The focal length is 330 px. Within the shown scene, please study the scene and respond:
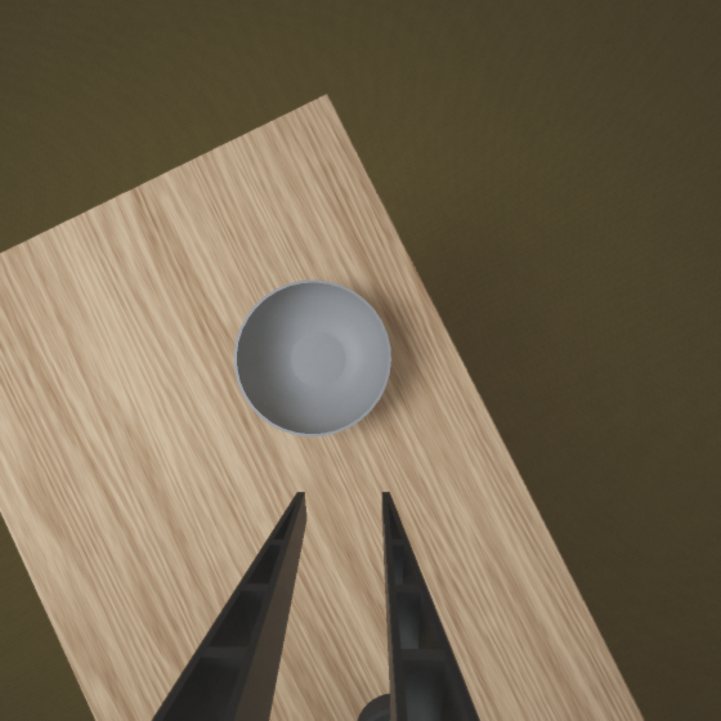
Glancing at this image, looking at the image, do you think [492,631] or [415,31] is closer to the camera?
[492,631]

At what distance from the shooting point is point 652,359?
1.279 meters

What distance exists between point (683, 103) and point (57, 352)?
2.114 meters

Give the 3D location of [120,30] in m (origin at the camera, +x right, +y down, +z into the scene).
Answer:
(-0.956, -1.315, 1.328)

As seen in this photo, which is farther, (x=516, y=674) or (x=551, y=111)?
(x=551, y=111)

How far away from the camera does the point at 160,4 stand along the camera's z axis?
1.330 metres

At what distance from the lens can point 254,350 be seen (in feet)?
1.219

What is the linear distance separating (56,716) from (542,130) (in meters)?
2.905

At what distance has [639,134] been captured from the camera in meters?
1.305

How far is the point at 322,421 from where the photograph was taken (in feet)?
1.207

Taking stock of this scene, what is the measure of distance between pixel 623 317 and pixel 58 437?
1.655 m

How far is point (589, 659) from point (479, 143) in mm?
1524

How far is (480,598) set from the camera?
388 mm

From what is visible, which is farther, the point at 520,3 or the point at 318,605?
the point at 520,3

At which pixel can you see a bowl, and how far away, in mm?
(312,358), 394 mm

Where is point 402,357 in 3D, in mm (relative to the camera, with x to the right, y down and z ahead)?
(50, -4, 397)

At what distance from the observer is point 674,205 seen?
4.252 ft

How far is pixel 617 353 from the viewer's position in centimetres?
128.0
